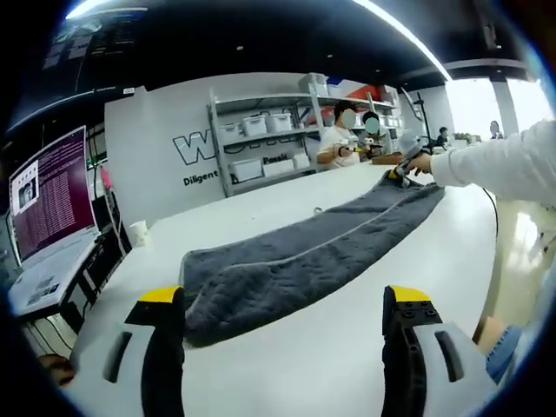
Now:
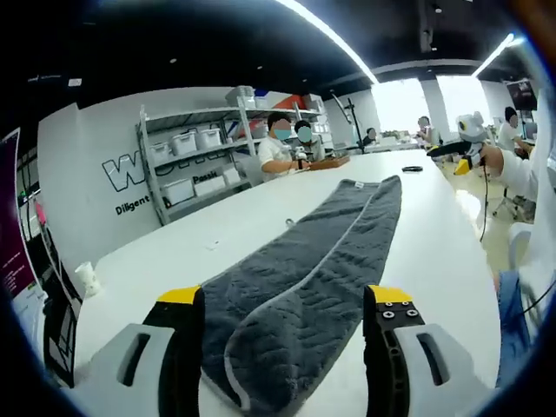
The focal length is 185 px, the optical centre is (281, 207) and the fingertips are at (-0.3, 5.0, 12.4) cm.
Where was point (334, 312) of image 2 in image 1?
[283, 291]
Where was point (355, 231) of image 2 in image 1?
[362, 230]
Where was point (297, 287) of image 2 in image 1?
[274, 263]
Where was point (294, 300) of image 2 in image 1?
[264, 270]
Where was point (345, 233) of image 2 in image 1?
[351, 229]
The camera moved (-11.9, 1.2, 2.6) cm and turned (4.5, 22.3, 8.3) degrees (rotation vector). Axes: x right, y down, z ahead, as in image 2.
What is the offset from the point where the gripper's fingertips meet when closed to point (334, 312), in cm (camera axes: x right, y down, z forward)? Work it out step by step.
Same point in image 1: (283, 291)
Lens distortion: large, but it has little effect on this depth
Corrected for the turn = (283, 291) rotated by (-4.5, -22.3, -8.3) degrees = (221, 320)
Parallax in x = 221 - 334 = -113 px
Pixels from centre = 221 - 281 = -60 px
Depth = (focal length × move right - pixels from centre × move ahead) / parallax = (185 × (-11.9) - (-60) × 2.6) / (-113) = (-2201.5 - (-156)) / (-113) = -2045.5 / (-113) = 18.1 cm
Right of the camera ≈ 6.0 cm
Down from the camera ≈ 12.0 cm
From the fingertips = (right, down, depth) - fingertips = (6.0, 12.0, 18.1) - (-0.3, 5.0, 12.4) = (6.3, 7.0, 5.7) cm
Between the fingers? no
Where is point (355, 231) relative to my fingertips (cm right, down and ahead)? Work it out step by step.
Same point in image 1: (362, 230)
Lens distortion: small
Corrected for the turn = (362, 230) rotated by (-4.5, -22.3, -8.3) degrees = (289, 236)
Parallax in x = 289 - 355 = -66 px
Pixels from centre = 289 - 281 = 8 px
Depth = (focal length × move right - pixels from centre × move ahead) / parallax = (185 × (-11.9) - 8 × 2.6) / (-66) = (-2201.5 - 20.8) / (-66) = -2222.3 / (-66) = 33.7 cm
Right of the camera ≈ 14.4 cm
Down from the camera ≈ 4.6 cm
From the fingertips = (right, down, depth) - fingertips = (14.4, 4.6, 33.7) - (-0.3, 5.0, 12.4) = (14.7, -0.4, 21.3) cm
Between the fingers? no
